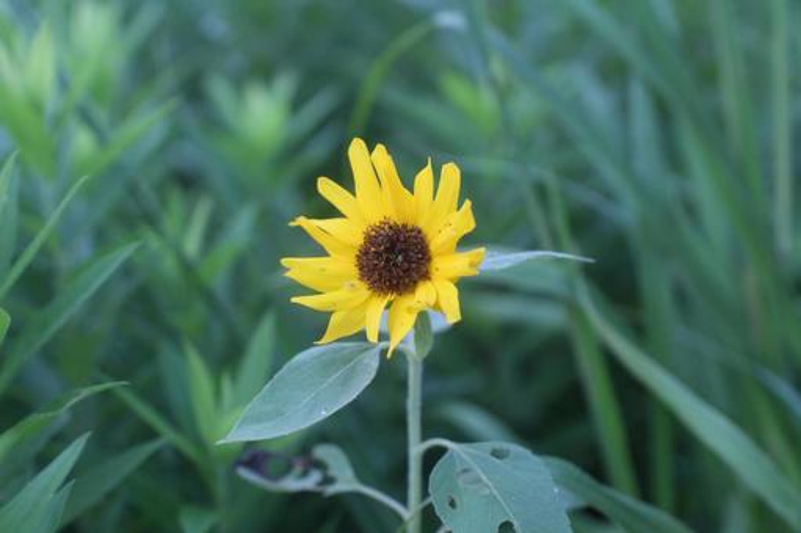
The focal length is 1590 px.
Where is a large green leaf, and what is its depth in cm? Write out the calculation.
Location: (308, 391)
Edges: (223, 441), (378, 348)
Apparent span = √((378 − 223)² + (441 − 348)²) = 181 px
Actual span ≈ 6.2 cm
Depth = focal length × actual span / apparent span = 1590 × 6.2 / 181 = 54.5 cm
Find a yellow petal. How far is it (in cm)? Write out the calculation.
Location: (366, 182)
Edges: (356, 138), (375, 221)
Apparent span = √((375 − 356)² + (221 − 138)²) = 85 px
Actual span ≈ 3.0 cm
Depth = focal length × actual span / apparent span = 1590 × 3.0 / 85 = 56.1 cm
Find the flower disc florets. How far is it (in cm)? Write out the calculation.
Location: (394, 257)
Edges: (372, 290), (416, 226)
Apparent span = √((416 − 372)² + (290 − 226)²) = 78 px
Actual span ≈ 2.7 cm
Depth = focal length × actual span / apparent span = 1590 × 2.7 / 78 = 55.0 cm
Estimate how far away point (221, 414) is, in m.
0.661
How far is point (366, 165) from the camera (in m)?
0.562
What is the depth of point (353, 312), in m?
0.558
